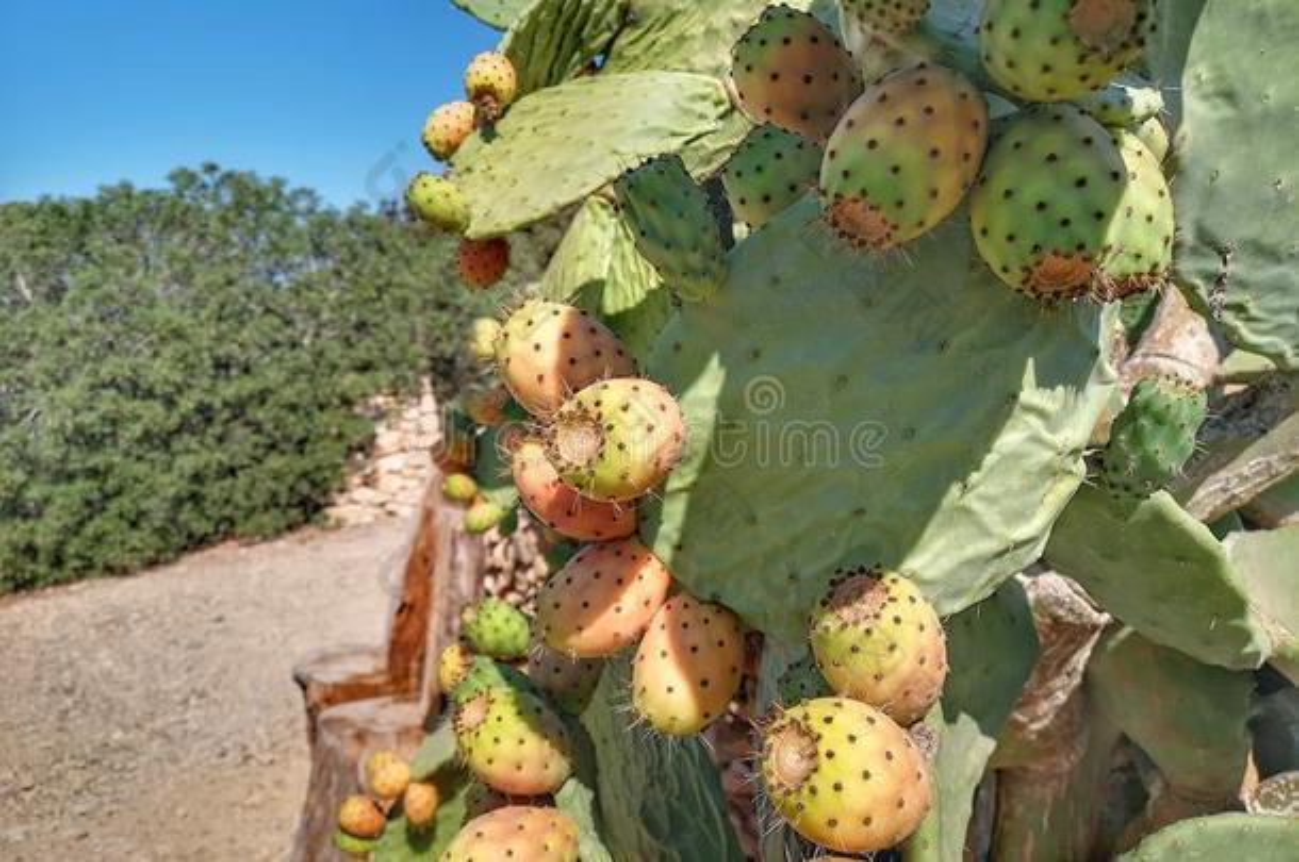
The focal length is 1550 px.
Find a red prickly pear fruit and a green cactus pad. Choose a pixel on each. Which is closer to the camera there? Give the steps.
Red prickly pear fruit: at (903, 156), depth: about 55.7 cm
Green cactus pad: at (869, 422), depth: about 62.2 cm
Comparison: 55.7 < 62.2
Closer: red prickly pear fruit
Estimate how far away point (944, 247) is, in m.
0.621
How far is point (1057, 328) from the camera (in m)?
0.627
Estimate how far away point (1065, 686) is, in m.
0.913
